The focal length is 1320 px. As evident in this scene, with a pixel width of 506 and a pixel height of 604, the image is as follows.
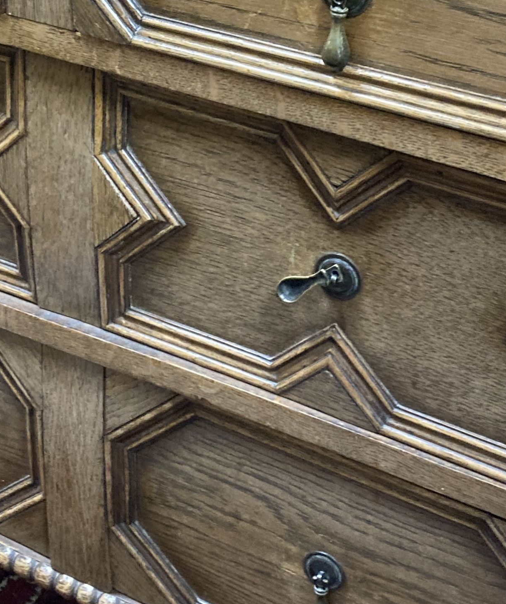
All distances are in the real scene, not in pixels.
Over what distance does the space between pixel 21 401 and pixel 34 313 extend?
10 cm

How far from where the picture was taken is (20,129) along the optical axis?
930 mm

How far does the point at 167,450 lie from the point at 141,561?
0.36 feet

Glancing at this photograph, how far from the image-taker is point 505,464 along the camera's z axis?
84cm

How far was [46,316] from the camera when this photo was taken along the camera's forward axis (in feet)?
3.26

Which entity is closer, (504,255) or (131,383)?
(504,255)

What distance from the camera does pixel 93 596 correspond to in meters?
1.11

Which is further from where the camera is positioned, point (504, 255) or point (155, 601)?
point (155, 601)

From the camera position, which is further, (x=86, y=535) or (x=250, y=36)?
(x=86, y=535)

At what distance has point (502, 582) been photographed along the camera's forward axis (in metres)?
0.90

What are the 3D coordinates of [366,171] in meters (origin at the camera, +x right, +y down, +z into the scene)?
(0.07, -0.08, 0.80)

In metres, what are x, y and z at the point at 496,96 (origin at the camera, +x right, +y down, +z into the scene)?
(0.13, -0.11, 0.72)

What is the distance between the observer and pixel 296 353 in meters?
0.89

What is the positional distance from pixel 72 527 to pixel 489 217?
1.61 ft

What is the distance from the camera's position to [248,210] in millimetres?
865

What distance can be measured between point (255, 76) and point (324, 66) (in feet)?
0.16

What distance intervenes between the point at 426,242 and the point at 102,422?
0.34 meters

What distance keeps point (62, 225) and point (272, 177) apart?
0.18m

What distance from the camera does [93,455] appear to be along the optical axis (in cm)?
105

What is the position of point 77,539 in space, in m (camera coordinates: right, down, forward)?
(-0.14, 0.19, 1.10)

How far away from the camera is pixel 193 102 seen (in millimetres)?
849
